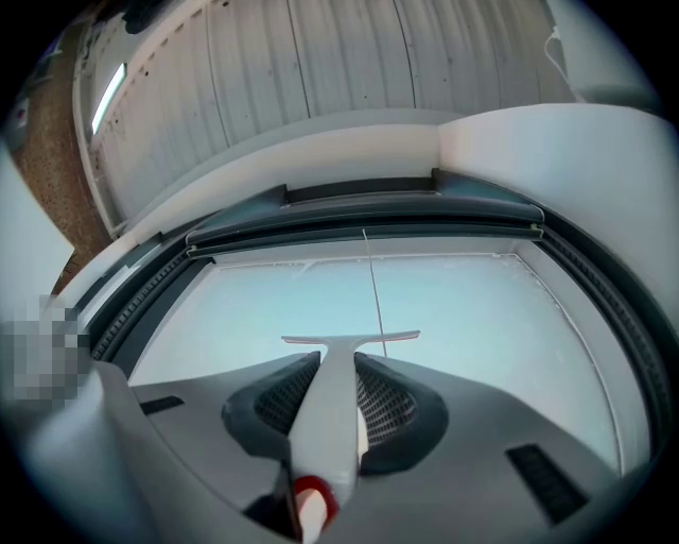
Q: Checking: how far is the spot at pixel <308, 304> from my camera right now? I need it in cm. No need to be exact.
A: In camera coordinates, the spot at pixel <308, 304> has a depth of 24 centimeters.
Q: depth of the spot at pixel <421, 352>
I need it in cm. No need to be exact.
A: The spot at pixel <421, 352> has a depth from the camera of 15 centimeters.
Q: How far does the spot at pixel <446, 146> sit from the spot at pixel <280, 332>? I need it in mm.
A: The direct distance between the spot at pixel <280, 332> and the spot at pixel <446, 146> works out to 1030 millimeters.
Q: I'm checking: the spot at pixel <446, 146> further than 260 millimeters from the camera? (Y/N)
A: Y
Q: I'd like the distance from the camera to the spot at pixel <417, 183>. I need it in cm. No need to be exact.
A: Measured from the camera, the spot at pixel <417, 183> is 78 centimeters away.
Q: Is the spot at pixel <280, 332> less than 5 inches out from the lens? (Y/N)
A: N
